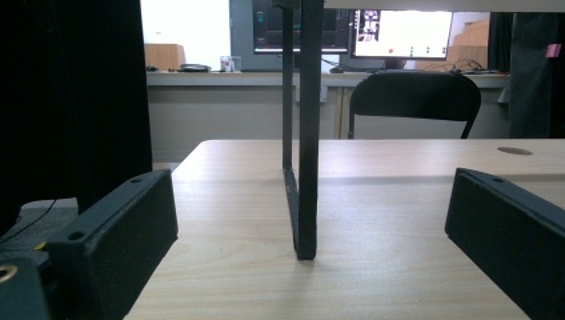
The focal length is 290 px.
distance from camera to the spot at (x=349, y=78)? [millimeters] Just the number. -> 1522
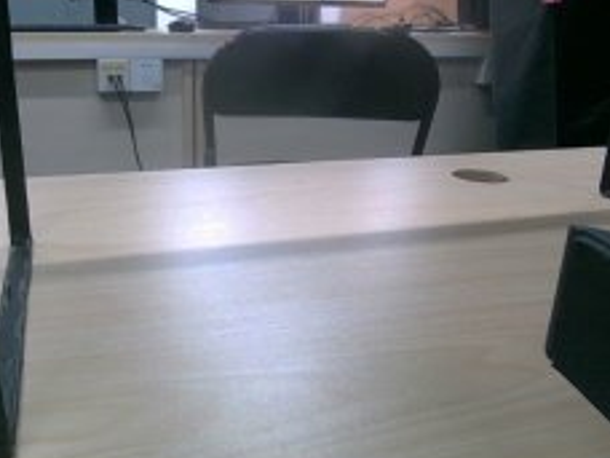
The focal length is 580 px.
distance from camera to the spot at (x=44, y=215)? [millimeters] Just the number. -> 418
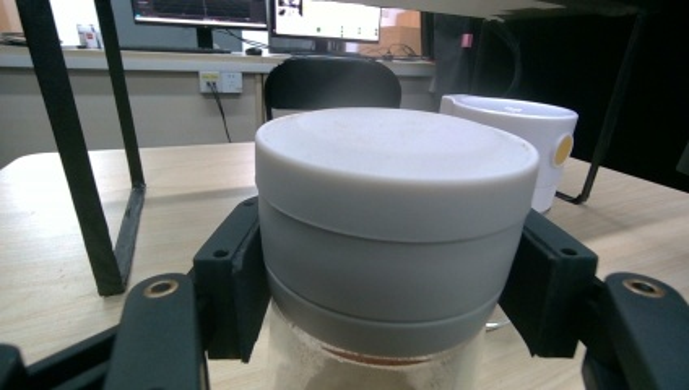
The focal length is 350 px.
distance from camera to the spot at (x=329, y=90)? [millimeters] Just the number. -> 1078
